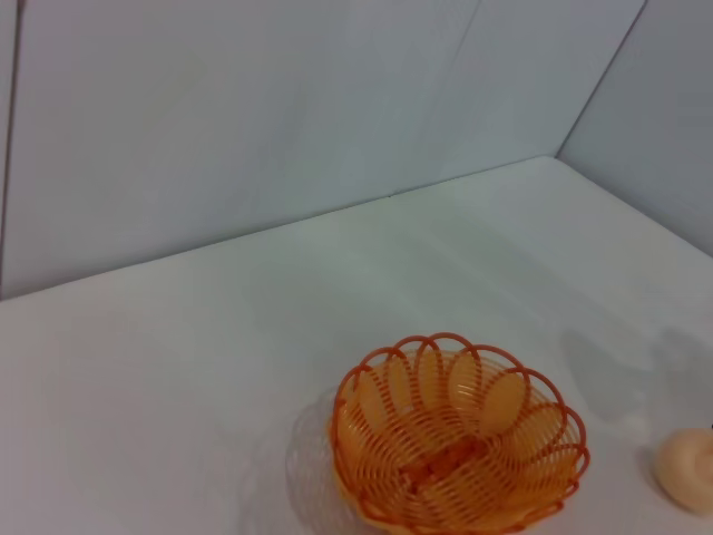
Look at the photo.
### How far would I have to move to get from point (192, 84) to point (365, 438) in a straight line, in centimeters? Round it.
24 cm

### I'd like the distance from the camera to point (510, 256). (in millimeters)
690 mm

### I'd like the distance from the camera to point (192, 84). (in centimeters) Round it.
42 cm

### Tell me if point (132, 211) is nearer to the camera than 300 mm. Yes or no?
no

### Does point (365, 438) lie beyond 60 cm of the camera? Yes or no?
no

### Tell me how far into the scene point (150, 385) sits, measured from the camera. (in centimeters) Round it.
41 cm

